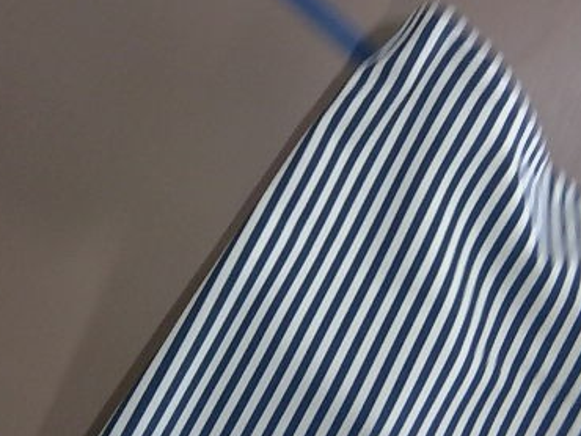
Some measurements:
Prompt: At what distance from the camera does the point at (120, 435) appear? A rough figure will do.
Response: Roughly 26 centimetres

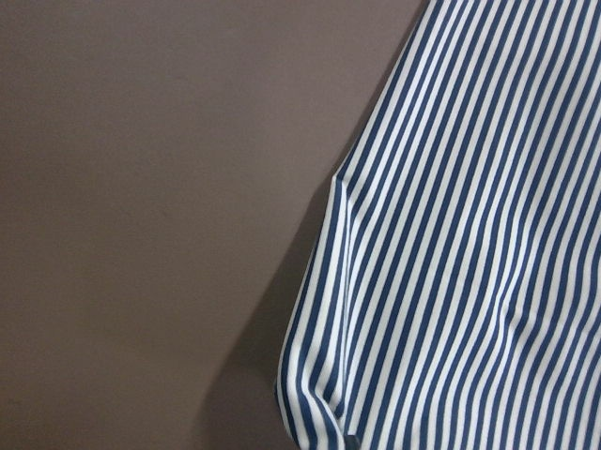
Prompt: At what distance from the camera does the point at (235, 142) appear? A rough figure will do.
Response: Roughly 21 centimetres

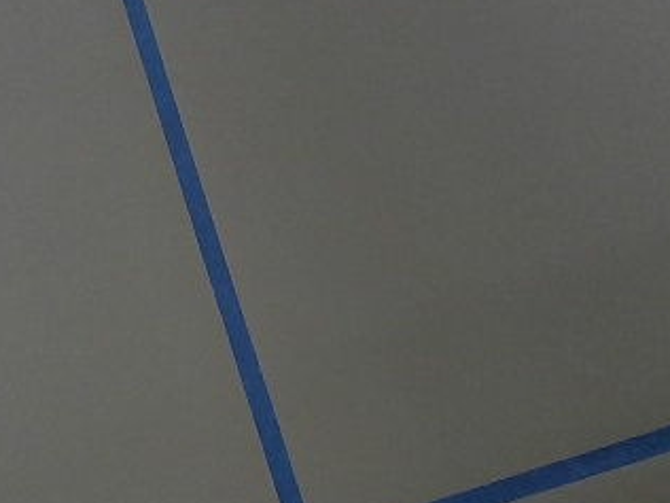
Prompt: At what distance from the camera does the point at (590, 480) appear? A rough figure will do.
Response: Roughly 42 centimetres

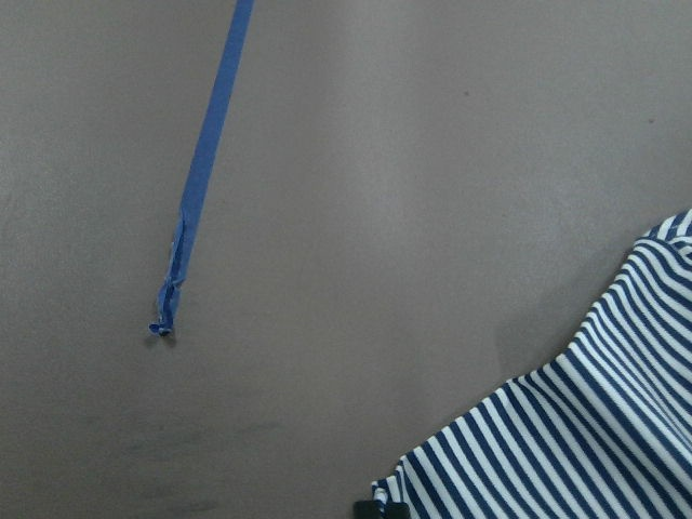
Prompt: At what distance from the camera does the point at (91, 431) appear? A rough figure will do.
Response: Roughly 18 centimetres

